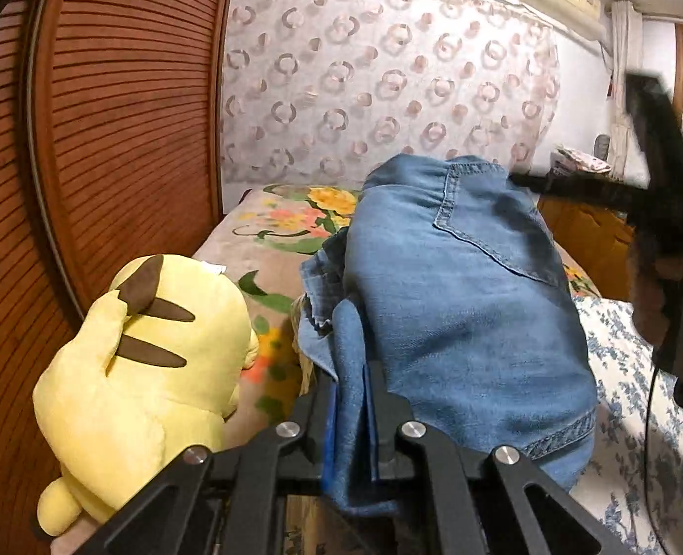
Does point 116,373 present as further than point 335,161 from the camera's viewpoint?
No

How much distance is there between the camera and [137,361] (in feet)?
0.92

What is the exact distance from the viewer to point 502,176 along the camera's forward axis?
21.7 centimetres

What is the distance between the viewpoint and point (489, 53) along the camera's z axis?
1372 millimetres

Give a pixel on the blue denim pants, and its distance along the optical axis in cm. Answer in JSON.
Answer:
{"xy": [460, 306], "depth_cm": 12.8}

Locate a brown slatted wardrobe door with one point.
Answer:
(110, 114)

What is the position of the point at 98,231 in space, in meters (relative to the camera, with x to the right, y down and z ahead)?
(-0.458, -0.094, 0.427)

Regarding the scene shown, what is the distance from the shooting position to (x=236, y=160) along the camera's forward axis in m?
1.85

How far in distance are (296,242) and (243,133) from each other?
4.344 ft

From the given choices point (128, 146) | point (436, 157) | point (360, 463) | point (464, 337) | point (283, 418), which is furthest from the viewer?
point (436, 157)

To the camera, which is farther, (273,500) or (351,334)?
(351,334)

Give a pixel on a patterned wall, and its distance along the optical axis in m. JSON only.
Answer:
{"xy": [381, 89], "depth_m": 1.598}

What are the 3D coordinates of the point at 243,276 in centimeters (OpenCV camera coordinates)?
(-21.9, -0.4, 65.6)

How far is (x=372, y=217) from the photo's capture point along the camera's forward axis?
19.2 centimetres

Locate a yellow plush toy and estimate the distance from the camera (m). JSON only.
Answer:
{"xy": [149, 375], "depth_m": 0.280}

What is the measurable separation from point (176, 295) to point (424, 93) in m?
1.87

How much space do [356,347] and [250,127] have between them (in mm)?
1979

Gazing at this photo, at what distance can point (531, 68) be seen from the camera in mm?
1361

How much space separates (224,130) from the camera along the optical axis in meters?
1.72

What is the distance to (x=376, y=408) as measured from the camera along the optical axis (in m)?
0.09

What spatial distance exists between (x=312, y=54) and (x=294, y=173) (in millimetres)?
809
